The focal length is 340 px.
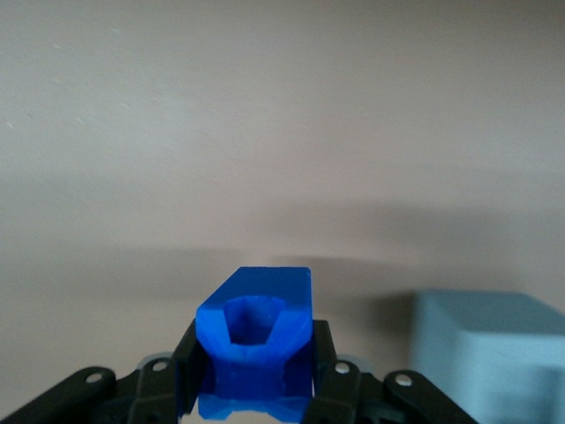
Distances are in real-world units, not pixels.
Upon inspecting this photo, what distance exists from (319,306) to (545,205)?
206 millimetres

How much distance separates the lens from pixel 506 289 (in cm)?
28.8

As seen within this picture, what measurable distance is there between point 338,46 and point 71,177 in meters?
0.25

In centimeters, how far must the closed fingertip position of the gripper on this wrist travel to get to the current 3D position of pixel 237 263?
14.2

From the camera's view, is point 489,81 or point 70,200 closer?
point 489,81

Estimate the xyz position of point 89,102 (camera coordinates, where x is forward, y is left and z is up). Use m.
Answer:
(0.278, 0.163, 0.091)

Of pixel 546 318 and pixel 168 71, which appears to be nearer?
pixel 546 318

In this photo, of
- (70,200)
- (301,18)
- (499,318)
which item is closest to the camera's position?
(499,318)

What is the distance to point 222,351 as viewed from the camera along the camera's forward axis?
129mm

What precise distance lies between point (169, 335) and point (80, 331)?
0.08 metres

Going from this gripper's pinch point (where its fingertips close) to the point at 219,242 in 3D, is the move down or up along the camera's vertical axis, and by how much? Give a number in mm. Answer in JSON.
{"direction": "up", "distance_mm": 28}

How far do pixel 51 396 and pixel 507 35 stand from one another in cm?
34.7

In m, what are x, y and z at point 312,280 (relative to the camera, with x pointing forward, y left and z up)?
(0.293, -0.023, -0.058)

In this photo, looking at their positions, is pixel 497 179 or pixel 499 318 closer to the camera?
pixel 499 318

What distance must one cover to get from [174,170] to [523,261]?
11.94 inches

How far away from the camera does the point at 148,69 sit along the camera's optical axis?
0.27m

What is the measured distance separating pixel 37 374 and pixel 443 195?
15.66 inches

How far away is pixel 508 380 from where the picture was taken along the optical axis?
8.72 inches

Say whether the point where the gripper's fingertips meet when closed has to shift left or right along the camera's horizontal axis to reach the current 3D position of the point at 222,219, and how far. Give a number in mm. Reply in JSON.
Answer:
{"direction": "left", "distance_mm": 44}

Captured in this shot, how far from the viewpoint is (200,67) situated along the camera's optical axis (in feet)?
0.89

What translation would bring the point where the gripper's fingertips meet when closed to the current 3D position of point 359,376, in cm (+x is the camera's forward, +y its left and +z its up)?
(-5.4, -3.2, 0.4)

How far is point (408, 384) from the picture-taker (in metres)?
0.10

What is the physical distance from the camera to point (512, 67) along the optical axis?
0.871 ft

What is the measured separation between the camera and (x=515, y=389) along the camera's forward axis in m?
0.23

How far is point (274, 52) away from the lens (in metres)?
0.27

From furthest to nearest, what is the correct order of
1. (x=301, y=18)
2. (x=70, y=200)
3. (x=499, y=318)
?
(x=70, y=200) → (x=301, y=18) → (x=499, y=318)

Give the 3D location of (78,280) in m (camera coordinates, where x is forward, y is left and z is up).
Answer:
(0.299, 0.185, -0.060)
